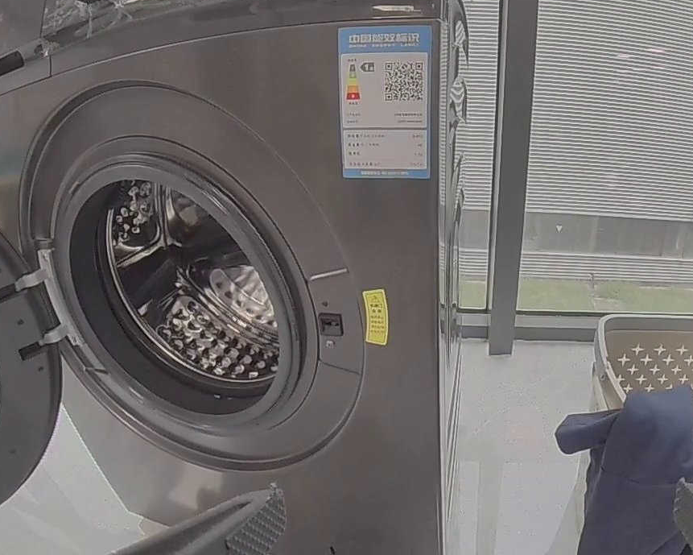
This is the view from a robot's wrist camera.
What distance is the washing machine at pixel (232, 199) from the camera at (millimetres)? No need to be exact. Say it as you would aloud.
Three hundred seventy-four millimetres.
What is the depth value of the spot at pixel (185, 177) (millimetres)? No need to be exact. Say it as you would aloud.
Three hundred seventy-one millimetres.
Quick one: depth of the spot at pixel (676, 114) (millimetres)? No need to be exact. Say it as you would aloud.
Eight hundred twelve millimetres.
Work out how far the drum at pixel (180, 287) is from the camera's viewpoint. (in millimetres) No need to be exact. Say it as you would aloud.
Eight hundred nine millimetres.
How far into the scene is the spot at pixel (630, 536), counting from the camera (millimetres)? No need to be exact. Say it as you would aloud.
Three hundred thirty-six millimetres.
